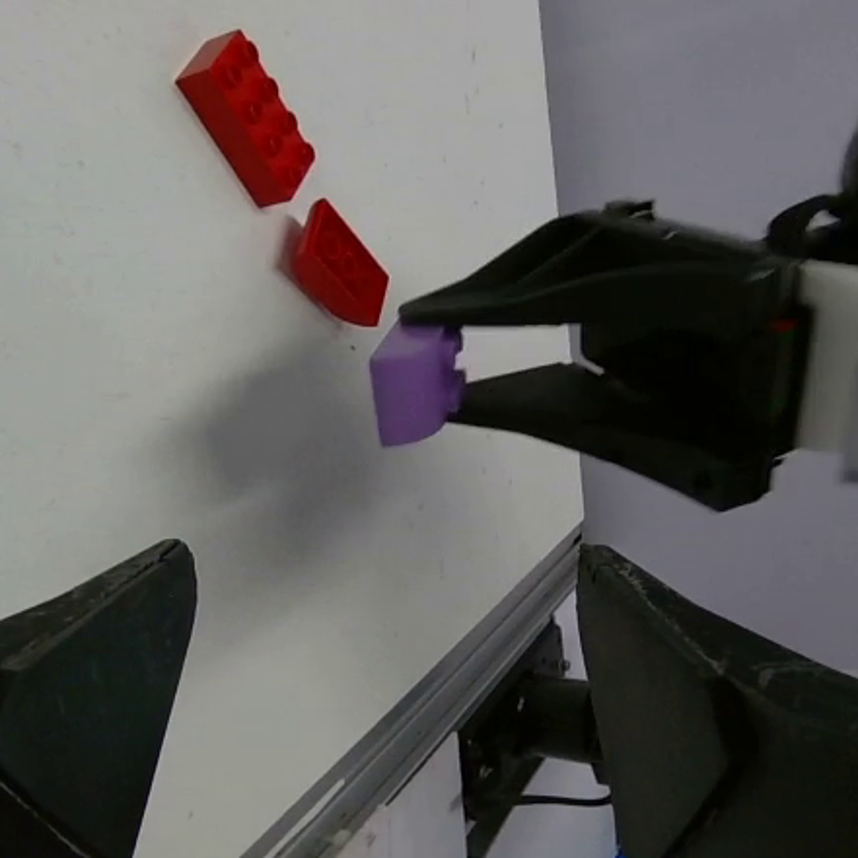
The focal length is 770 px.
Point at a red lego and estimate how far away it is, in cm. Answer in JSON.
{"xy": [226, 86], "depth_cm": 30.7}
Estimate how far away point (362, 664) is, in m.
0.42
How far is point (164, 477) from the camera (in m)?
0.30
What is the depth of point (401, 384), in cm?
25.9
